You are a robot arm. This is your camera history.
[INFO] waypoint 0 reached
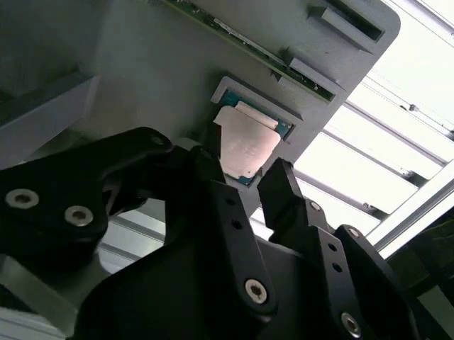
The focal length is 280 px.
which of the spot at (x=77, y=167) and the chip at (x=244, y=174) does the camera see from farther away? The chip at (x=244, y=174).
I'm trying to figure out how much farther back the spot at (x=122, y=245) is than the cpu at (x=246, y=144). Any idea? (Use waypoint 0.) 8.3 cm.
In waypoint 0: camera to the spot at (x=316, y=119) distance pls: 18.3 cm.
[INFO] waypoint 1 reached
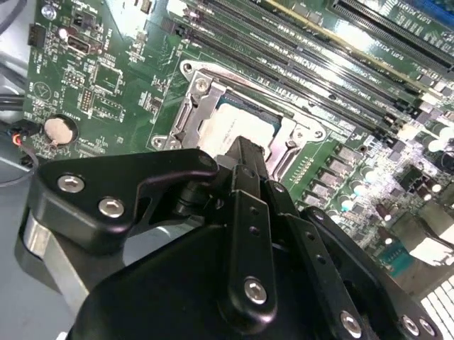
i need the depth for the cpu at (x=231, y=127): 18.2 cm.
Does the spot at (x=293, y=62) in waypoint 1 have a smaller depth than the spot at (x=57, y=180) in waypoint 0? No.
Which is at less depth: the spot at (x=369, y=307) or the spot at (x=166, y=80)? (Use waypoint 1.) The spot at (x=369, y=307).
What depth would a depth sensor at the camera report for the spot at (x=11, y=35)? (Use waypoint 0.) 16.4 cm.
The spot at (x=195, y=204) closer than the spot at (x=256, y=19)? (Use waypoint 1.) Yes.
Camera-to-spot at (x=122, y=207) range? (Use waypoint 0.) 10.1 cm.
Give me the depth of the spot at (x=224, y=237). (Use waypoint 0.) 7.2 cm.
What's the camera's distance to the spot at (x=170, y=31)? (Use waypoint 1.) 15.0 cm.
